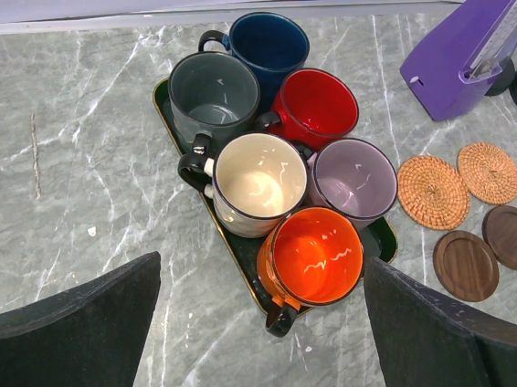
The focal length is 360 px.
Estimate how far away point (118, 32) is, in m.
0.460
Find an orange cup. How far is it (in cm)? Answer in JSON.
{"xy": [310, 260], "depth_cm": 39.2}
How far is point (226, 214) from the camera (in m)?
0.343
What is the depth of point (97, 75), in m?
0.433
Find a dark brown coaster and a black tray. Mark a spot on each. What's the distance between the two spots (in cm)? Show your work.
Dark brown coaster: pixel (464, 262), depth ~ 44.2 cm
Black tray: pixel (379, 237), depth ~ 42.9 cm
Difference in the image plane ~ 11.5 cm
Depth difference = 44.2 - 42.9 = 1.3 cm
Straight-line distance = sqrt(difference in the image plane**2 + depth difference**2) = sqrt(11.5**2 + 1.3**2) = 11.6 cm
